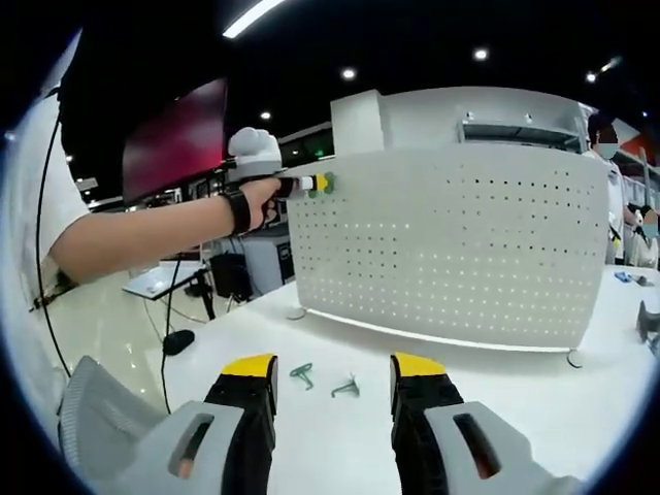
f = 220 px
So how far away from us is the surface at (x=168, y=281) in this picture? [m] No need to be exact. Just the number.
Answer: 0.58
Taking depth into account, what's the distance between the surface at (x=419, y=367) and the surface at (x=183, y=130)? [m] No need to be exact. Just the number.
Answer: 0.84
What's the camera's distance to the surface at (x=415, y=139)? [m] No need to be exact. Just the number.
Answer: 2.39
Need depth of the surface at (x=183, y=130) from the camera. [m] No need to be exact. Just the number.
Answer: 0.52
Measured from the camera, is the surface at (x=227, y=297) farther than the surface at (x=419, y=367)? Answer yes or no.
Answer: Yes
The surface at (x=414, y=398) further away than the surface at (x=262, y=371)? Answer yes or no.
Answer: No
